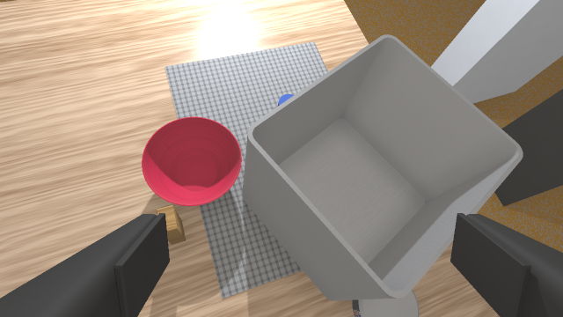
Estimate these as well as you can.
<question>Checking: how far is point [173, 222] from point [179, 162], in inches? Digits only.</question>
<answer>5.3</answer>
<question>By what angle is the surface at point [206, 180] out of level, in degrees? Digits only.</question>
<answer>1</answer>
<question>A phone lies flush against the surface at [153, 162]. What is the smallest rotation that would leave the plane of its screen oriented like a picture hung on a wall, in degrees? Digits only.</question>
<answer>31</answer>
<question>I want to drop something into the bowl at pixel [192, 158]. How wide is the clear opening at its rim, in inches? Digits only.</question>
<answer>5.3</answer>
